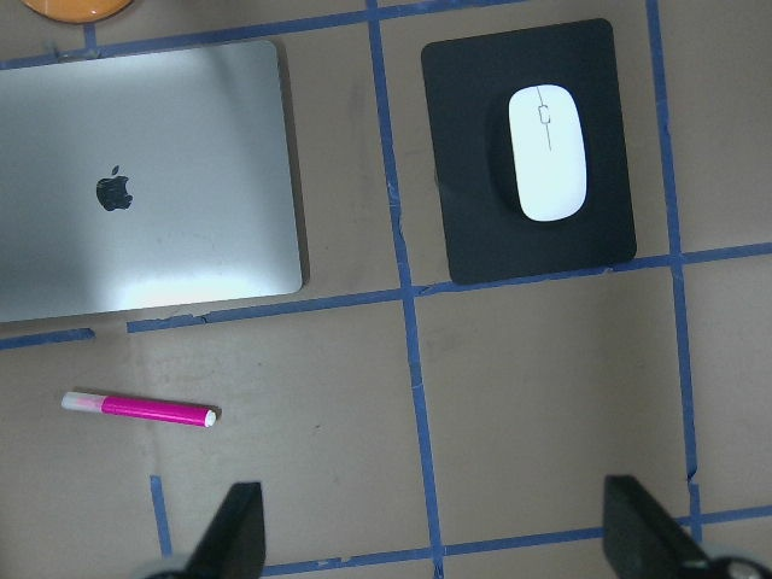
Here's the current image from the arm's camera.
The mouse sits 18.2 in from the camera.
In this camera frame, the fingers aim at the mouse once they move up.
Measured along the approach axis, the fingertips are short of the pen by 12.9 in.
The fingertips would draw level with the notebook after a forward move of 13.4 in.
